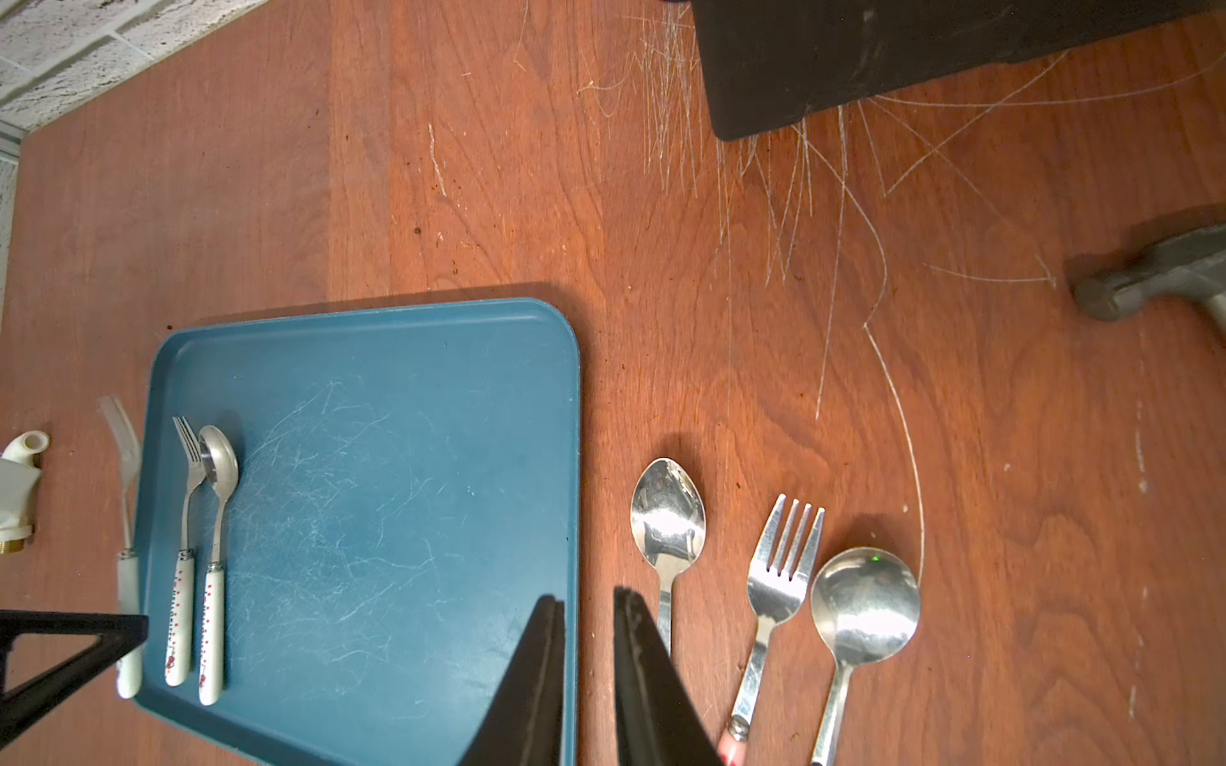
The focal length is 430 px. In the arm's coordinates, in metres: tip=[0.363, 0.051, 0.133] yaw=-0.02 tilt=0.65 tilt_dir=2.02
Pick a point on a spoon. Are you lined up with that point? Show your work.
Spoon: pixel (866, 592)
Spot straight below the gripper: (599, 623)
Error right in the picture ≈ 0.074 m
Error up in the picture ≈ -0.018 m (measured in the arm's xy plane; from this camera angle, the point appears above the landing spot)
Picture right, in the arm's axes = (cos(yaw), sin(yaw)) = (cos(-0.02), sin(-0.02)) = (1.000, -0.020)
Picture up, in the arm's axes = (-sin(yaw), cos(yaw)) = (0.020, 1.000)
Move = error right × picture right + error up × picture up = 0.074 × (1.000, -0.020) + (-0.018) × (0.020, 1.000) = (0.074, -0.019) m
Goal = tip + move = (0.363, 0.051) + (0.074, -0.019) = (0.437, 0.032) m
Distance to move = √(0.074² + (-0.019)²) = 0.076 m
Lined up (within 0.02 m)? 0.076 ≥ 0.02, so no
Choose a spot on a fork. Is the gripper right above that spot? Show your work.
Fork: pixel (185, 567)
Spot straight below the gripper: (599, 623)
Error right in the picture ≈ -0.364 m
Error up in the picture ≈ -0.058 m (measured in the arm's xy plane; from this camera angle, the point appears above the landing spot)
Picture right, in the arm's axes = (cos(yaw), sin(yaw)) = (cos(-0.02), sin(-0.02)) = (1.000, -0.020)
Picture up, in the arm's axes = (-sin(yaw), cos(yaw)) = (0.020, 1.000)
Move = error right × picture right + error up × picture up = -0.364 × (1.000, -0.020) + (-0.058) × (0.020, 1.000) = (-0.365, -0.051) m
Goal = tip + move = (0.363, 0.051) + (-0.365, -0.051) = (-0.002, 0.000) m
Distance to move = √((-0.365)² + (-0.051)²) = 0.369 m
Lined up (within 0.02 m)? 0.369 ≥ 0.02, so no
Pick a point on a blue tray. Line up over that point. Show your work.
Blue tray: pixel (398, 421)
Spot straight below the gripper: (599, 623)
Error right in the picture ≈ -0.173 m
Error up in the picture ≈ 0.044 m
Picture right, in the arm's axes = (cos(yaw), sin(yaw)) = (cos(-0.02), sin(-0.02)) = (1.000, -0.020)
Picture up, in the arm's axes = (-sin(yaw), cos(yaw)) = (0.020, 1.000)
Move = error right × picture right + error up × picture up = -0.173 × (1.000, -0.020) + 0.044 × (0.020, 1.000) = (-0.172, 0.047) m
Goal = tip + move = (0.363, 0.051) + (-0.172, 0.047) = (0.191, 0.098) m
Distance to move = √((-0.172)² + 0.047²) = 0.178 m
Already lined up (within 0.02 m)? 0.178 ≥ 0.02, so no
